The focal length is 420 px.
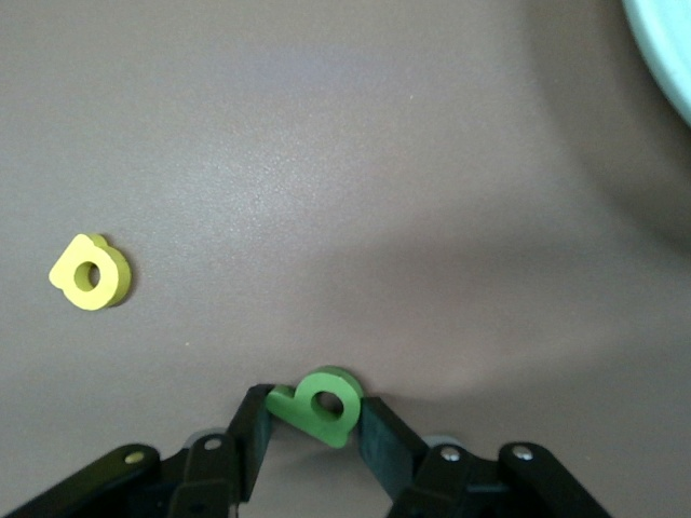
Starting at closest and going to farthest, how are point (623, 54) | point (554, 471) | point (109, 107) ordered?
point (554, 471)
point (623, 54)
point (109, 107)

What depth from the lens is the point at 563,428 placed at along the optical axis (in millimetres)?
142

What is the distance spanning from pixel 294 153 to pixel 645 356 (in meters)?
0.136

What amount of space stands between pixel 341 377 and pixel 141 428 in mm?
86

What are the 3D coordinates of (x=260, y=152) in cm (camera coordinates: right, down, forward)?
(-3.1, -3.8, 14.9)

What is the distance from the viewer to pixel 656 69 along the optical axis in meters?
0.110

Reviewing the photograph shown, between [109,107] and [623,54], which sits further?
[109,107]

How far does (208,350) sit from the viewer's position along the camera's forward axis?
0.517ft

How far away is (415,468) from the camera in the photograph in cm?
10.9

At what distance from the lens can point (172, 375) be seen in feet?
0.527

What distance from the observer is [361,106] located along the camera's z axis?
14.2cm

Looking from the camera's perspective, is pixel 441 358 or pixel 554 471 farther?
pixel 441 358

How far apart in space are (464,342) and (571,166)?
6.8 cm

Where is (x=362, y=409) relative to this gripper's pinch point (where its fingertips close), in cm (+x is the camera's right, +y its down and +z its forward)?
(1.6, -0.8, -1.9)

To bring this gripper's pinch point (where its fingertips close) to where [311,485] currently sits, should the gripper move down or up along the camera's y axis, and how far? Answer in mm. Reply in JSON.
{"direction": "down", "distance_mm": 25}

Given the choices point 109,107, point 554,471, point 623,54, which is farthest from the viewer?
point 109,107

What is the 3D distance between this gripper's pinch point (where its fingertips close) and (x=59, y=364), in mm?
107

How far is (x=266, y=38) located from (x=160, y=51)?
1.58 inches

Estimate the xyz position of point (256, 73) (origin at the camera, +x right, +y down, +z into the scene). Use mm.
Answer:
(-32, -66, 146)

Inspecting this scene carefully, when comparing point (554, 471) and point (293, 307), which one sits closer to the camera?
point (554, 471)

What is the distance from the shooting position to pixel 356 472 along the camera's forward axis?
15.4cm

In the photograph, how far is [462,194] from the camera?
14.0cm

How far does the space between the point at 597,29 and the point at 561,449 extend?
13.8 centimetres

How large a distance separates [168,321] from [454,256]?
0.109 meters

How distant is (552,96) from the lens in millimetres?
133

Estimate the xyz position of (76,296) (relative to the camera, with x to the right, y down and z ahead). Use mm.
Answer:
(-102, 13, 156)

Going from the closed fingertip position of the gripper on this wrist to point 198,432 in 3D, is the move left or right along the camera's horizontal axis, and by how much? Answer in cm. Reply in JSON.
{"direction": "left", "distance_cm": 4.7}
